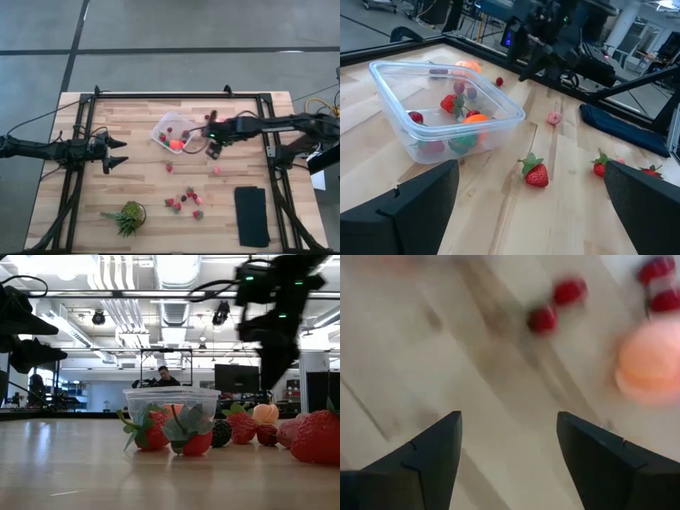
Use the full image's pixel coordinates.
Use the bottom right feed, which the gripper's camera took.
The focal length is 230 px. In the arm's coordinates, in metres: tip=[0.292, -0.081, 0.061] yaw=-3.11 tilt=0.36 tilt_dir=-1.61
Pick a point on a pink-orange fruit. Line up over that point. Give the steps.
Pink-orange fruit: pixel (663, 360)
Where the gripper would land: (505, 406)
Error right in the image ≈ 0.101 m
Error up in the image ≈ 0.034 m
Image right, in the arm's axes = (cos(yaw), sin(yaw)) = (cos(-3.11), sin(-3.11)) = (-1.000, -0.032)
Image up, in the arm's axes = (-sin(yaw), cos(yaw)) = (0.032, -1.000)
Move = error right × image right + error up × image up = 0.101 × (-1.000, -0.032) + 0.034 × (0.032, -1.000) = (-0.100, -0.037) m
New position = tip + move = (0.292, -0.081) + (-0.100, -0.037) = (0.192, -0.118) m
Distance to move = √((-0.100)² + (-0.037)²) = 0.107 m
Lined up before the move (within 0.02 m)? 0.107 ≥ 0.02, so no
